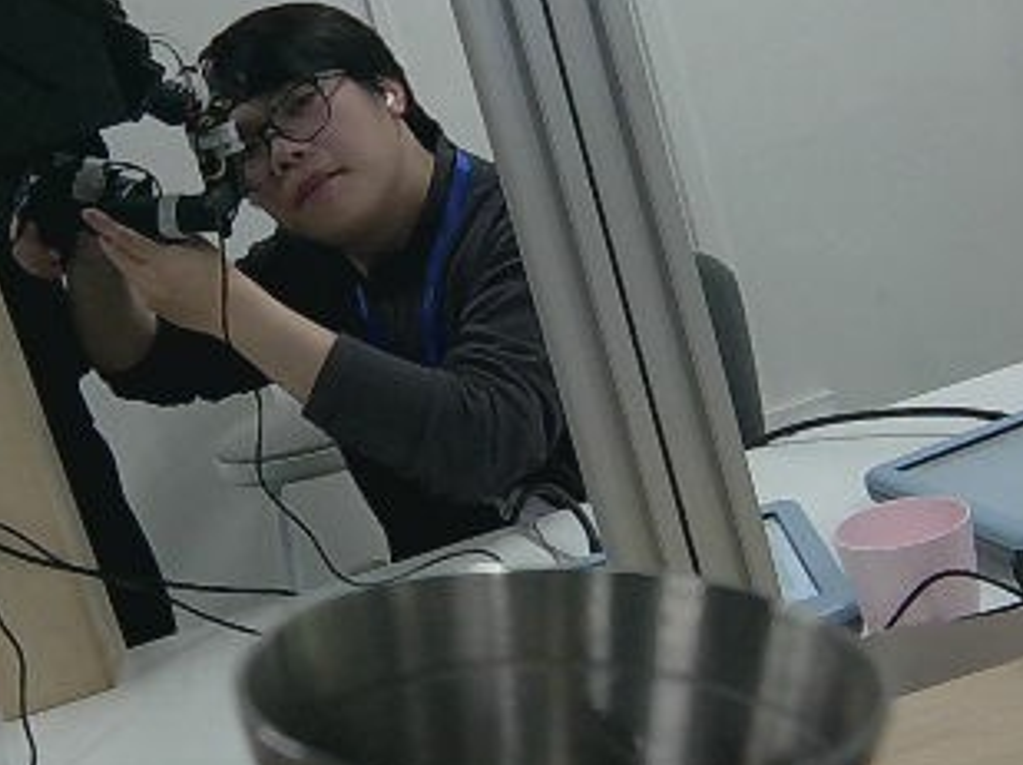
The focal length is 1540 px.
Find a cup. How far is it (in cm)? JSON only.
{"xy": [895, 544], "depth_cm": 82.8}
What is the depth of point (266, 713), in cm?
25.8
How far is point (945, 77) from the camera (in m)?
2.597
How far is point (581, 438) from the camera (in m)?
0.607
